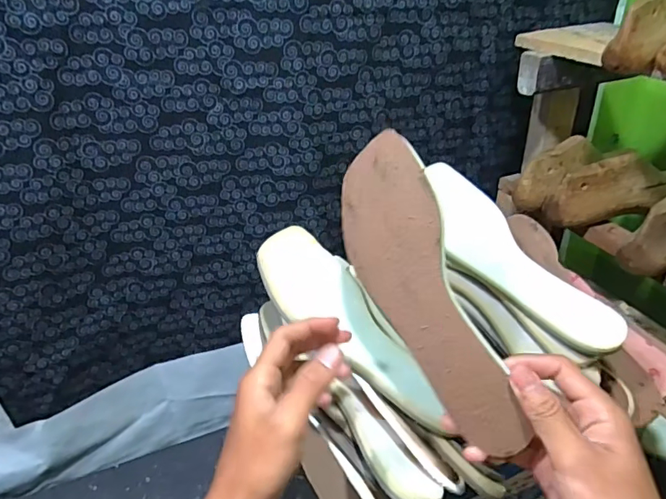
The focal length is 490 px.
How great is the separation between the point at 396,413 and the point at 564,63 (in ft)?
1.752

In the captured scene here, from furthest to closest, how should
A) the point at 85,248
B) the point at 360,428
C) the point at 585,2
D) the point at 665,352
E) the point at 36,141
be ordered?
the point at 585,2
the point at 85,248
the point at 36,141
the point at 665,352
the point at 360,428

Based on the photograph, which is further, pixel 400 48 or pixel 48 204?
pixel 400 48

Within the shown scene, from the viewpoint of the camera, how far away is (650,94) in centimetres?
91.3

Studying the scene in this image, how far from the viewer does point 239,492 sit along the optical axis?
0.940 ft

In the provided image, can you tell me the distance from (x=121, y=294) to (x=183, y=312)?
0.333ft

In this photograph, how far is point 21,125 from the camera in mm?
553

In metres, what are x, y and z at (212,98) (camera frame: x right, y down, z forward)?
(-0.157, -0.196, 0.633)

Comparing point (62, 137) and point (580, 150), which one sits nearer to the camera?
point (62, 137)

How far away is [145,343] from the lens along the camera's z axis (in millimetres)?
780

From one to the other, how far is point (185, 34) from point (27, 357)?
1.592 ft

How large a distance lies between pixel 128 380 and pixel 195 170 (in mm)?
378

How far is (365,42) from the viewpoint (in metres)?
0.675

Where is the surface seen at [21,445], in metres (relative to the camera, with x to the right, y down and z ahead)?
(-0.471, 0.297, 0.727)

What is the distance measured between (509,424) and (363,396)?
13.1 cm

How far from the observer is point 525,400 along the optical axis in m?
0.310

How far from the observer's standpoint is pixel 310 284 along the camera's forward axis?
0.464 metres

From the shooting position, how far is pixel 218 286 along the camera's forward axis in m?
0.773

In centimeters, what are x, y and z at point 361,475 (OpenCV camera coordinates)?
(2.2, 18.0, 39.2)

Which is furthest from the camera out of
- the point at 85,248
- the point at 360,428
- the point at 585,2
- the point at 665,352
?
the point at 585,2

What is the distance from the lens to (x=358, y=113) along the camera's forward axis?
2.358 ft

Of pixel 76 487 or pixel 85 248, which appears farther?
pixel 85 248

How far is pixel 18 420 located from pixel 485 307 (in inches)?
26.86
